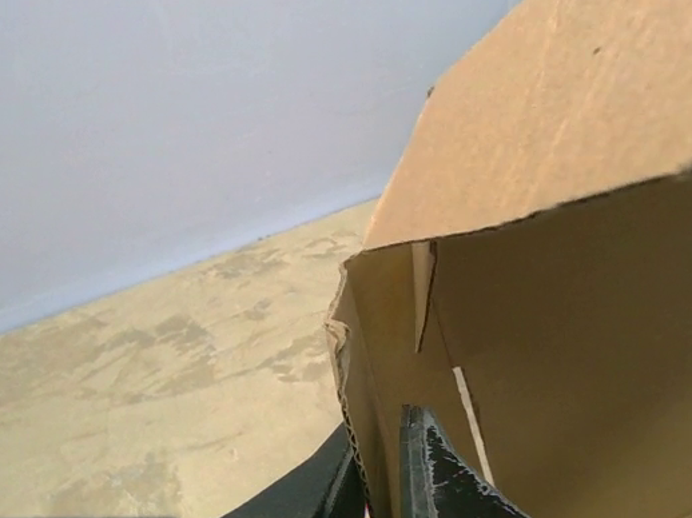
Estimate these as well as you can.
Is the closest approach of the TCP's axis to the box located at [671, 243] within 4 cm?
nope
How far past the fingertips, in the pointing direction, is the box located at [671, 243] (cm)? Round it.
9
